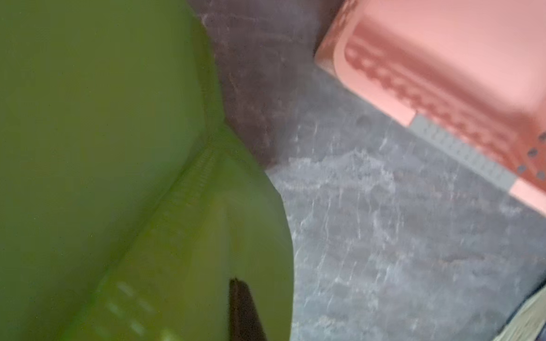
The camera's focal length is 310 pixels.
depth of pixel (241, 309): 87 millimeters
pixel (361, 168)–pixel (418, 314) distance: 149 millimeters
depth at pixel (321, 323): 340 millimeters
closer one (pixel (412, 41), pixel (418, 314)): pixel (412, 41)
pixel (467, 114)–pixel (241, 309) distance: 292 millimeters
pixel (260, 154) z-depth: 289 millimeters
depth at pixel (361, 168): 306 millimeters
